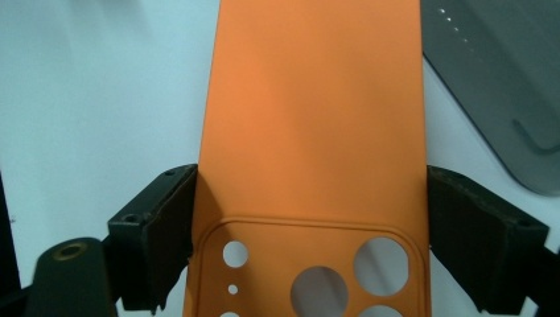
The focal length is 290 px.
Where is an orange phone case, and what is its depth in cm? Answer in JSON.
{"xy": [312, 184], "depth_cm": 8.1}
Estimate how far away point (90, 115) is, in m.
0.160
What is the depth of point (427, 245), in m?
0.077
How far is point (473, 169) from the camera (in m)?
0.142
